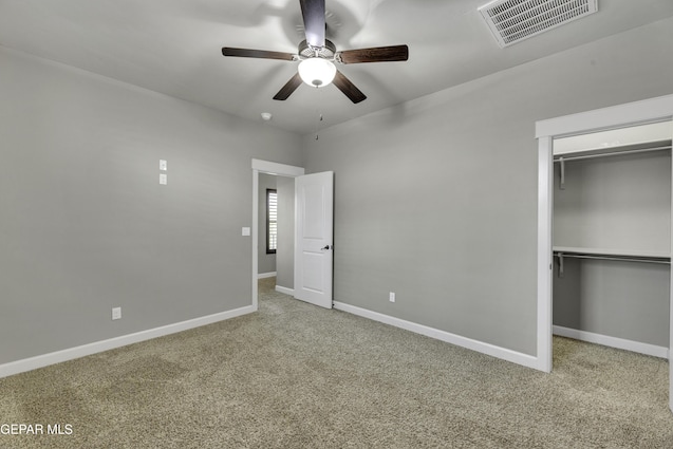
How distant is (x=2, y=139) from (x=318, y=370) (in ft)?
10.8

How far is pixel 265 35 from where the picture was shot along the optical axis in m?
2.32

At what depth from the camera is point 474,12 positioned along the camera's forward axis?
207cm

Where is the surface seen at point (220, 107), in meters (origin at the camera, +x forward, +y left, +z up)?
(3.77, 1.46, 1.48)

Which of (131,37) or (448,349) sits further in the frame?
(448,349)

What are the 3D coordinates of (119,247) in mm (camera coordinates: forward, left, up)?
(3096, 2241, -240)

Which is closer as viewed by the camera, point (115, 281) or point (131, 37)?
point (131, 37)

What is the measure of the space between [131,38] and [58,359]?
9.45 feet

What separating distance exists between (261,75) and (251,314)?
3.02m

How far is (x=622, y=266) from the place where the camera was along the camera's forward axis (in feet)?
10.2

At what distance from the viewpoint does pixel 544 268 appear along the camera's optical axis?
262cm

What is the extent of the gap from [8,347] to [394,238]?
12.5ft

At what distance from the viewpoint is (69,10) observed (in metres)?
2.06

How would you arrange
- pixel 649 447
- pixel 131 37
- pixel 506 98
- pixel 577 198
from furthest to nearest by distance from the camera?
pixel 577 198 > pixel 506 98 > pixel 131 37 > pixel 649 447

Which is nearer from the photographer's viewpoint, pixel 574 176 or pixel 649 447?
pixel 649 447

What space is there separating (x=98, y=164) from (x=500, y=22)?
12.3 ft

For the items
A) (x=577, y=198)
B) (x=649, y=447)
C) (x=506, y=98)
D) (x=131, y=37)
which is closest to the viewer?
(x=649, y=447)

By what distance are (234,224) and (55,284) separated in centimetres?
185

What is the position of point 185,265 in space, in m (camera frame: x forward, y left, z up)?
(3.59, 1.82, -0.49)

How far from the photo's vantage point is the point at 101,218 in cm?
299

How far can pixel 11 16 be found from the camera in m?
2.13

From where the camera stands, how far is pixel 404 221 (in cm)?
366

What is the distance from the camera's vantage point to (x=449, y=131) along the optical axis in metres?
3.26
